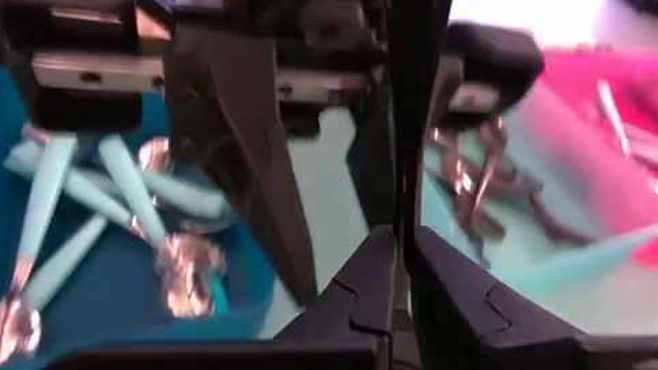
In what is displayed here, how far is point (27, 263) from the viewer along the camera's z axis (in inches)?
12.13

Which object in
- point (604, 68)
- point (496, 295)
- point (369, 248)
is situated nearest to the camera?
point (496, 295)

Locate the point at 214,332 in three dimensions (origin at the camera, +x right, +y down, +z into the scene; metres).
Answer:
(-0.062, 0.081, 0.252)

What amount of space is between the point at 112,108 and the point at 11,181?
26.3cm

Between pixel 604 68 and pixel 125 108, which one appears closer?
pixel 125 108

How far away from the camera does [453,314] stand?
0.227 ft

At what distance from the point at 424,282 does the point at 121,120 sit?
0.13 meters

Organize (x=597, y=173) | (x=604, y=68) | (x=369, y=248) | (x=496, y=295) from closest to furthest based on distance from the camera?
(x=496, y=295)
(x=369, y=248)
(x=597, y=173)
(x=604, y=68)

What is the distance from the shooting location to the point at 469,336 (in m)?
0.06

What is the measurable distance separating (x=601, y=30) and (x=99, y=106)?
123.52 inches

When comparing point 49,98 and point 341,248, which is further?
point 341,248

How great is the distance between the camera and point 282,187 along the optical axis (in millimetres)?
126

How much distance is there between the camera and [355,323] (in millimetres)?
63

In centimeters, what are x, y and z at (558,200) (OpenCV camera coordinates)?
(22.2, 1.5, 41.3)

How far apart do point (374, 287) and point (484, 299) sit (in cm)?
1.8

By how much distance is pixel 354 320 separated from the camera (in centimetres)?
6.3

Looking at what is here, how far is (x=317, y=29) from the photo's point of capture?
6.21 inches

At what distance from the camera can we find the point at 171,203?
1.139ft

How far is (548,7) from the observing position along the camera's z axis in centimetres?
271.4

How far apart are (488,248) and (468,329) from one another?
1.076 ft

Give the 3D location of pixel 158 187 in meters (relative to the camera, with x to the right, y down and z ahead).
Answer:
(-0.128, 0.001, 0.350)

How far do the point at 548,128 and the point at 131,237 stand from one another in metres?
0.41

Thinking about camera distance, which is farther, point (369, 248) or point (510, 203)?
point (510, 203)
